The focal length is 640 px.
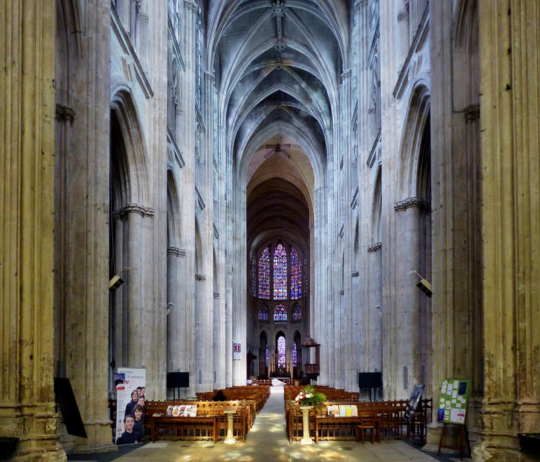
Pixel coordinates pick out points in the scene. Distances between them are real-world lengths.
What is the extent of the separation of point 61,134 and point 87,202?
1551 millimetres

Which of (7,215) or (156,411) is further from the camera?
(156,411)

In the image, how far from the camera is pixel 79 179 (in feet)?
45.2

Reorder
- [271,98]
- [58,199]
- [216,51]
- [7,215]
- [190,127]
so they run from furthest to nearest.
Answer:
[271,98] → [216,51] → [190,127] → [58,199] → [7,215]

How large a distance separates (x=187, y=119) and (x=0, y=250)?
1864 centimetres

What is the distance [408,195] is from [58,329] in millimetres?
11700

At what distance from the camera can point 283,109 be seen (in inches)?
2090

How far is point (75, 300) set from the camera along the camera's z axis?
13375 millimetres

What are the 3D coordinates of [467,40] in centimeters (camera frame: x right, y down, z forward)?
(423, -409, 1367)

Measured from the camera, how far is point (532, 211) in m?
9.95

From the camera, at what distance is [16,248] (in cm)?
941

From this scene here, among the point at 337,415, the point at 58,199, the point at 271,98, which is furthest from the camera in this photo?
the point at 271,98

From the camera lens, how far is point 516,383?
9.78m

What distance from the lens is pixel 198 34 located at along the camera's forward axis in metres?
32.1

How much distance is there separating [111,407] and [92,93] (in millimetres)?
7870

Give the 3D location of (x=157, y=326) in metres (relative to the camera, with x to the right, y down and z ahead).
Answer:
(-3.60, 3.06, 20.45)

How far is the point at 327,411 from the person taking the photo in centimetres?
1633

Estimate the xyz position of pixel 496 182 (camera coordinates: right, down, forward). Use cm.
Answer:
(366, -79, 1032)

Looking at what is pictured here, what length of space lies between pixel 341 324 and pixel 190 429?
78.4 ft

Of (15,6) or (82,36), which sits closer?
(15,6)

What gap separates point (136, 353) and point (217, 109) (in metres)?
25.1

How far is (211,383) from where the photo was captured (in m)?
33.3

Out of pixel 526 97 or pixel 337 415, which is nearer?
pixel 526 97
